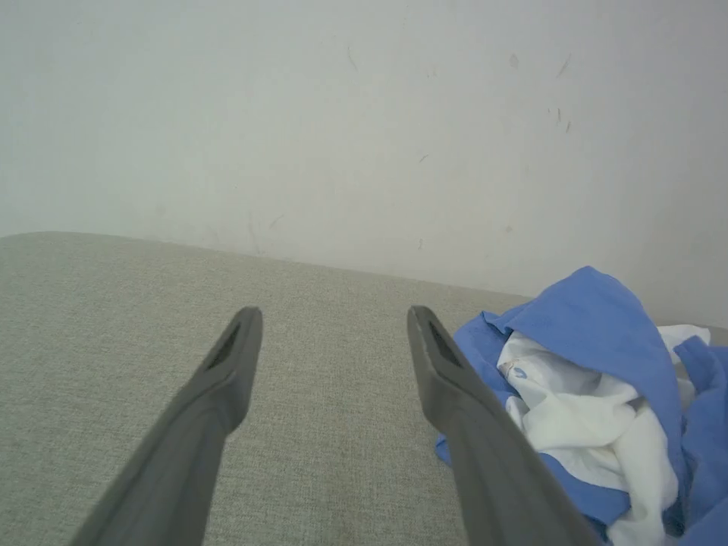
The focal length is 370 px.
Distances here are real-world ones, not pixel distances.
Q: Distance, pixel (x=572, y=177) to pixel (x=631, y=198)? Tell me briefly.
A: Close to 10.0 cm.
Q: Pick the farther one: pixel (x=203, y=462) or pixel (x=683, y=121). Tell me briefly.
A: Pixel (x=683, y=121).
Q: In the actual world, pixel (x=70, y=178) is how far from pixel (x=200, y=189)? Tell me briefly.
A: About 20.6 cm apart.
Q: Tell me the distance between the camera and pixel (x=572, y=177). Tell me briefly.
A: About 54.0 cm from the camera.
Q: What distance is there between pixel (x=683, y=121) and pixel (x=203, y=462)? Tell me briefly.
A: Best guess: 67.7 cm.
